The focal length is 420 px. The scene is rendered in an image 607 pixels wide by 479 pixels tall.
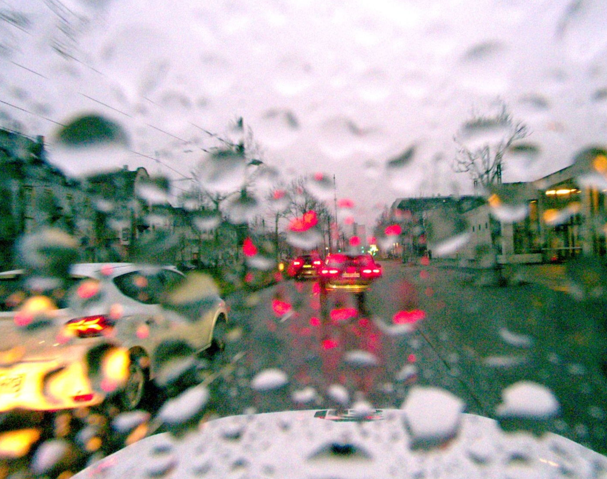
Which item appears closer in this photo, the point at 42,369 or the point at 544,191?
the point at 42,369

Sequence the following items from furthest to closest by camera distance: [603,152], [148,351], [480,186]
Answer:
[603,152]
[480,186]
[148,351]

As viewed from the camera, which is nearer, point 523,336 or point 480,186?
point 523,336

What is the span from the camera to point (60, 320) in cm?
353

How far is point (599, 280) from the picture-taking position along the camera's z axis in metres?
13.2

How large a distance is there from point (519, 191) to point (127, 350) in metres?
28.3

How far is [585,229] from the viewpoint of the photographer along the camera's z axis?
21.2 meters

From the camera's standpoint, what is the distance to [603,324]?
6775mm

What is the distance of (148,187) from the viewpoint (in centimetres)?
7838

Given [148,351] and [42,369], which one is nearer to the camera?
[42,369]

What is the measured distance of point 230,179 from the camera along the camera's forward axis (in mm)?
18365

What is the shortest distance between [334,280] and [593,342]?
22.0 feet

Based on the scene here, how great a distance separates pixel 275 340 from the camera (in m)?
7.55

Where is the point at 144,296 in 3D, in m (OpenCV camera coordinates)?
(-1.56, 0.57, 4.35)

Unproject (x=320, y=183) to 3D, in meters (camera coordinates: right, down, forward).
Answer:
(1.91, -5.82, 44.32)

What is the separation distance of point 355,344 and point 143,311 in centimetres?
767

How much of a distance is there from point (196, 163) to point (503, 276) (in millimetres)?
13001

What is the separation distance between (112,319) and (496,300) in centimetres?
998

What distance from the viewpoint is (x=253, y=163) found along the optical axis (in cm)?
2187

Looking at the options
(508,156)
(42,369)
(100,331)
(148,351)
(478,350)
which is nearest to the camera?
(42,369)

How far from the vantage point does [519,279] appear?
15.0 metres

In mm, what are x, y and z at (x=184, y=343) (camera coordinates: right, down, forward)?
(-1435, 1265, 5273)

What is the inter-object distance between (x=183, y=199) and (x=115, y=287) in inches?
1727
